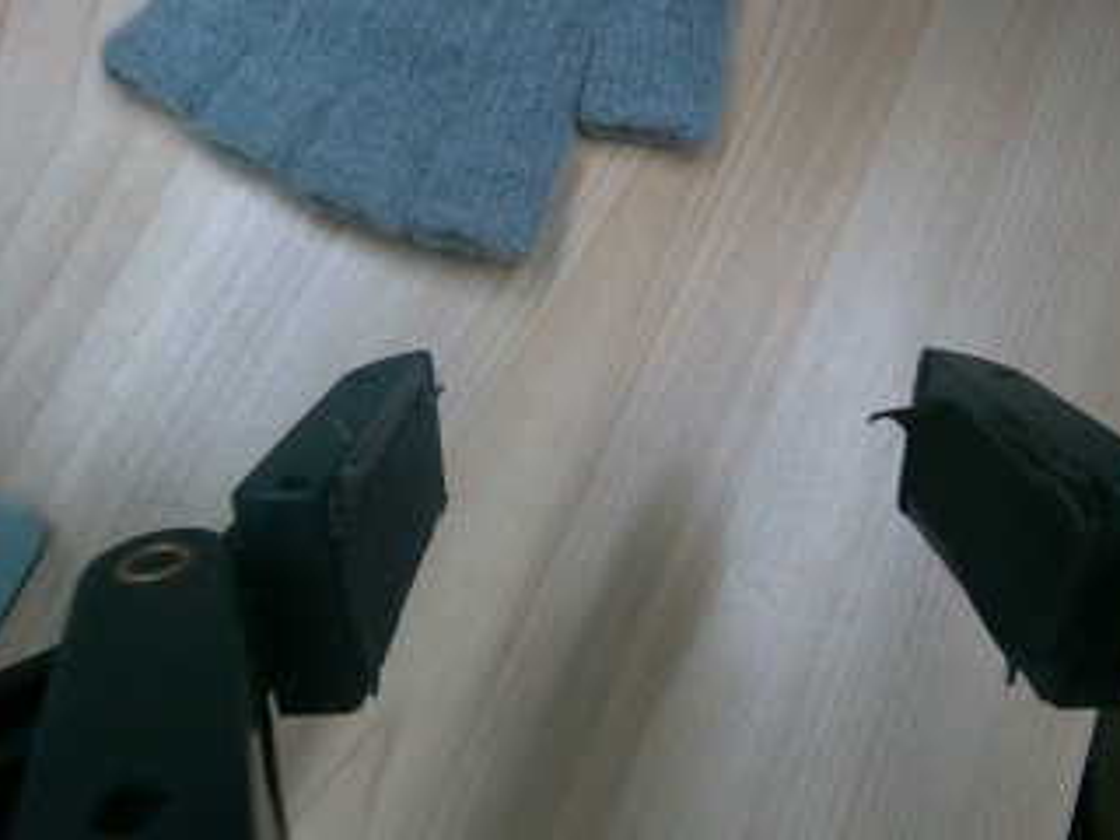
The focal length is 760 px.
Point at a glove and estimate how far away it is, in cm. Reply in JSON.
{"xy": [407, 106], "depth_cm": 15.2}
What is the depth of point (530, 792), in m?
0.132
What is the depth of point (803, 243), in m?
0.163
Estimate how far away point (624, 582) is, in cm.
14.2
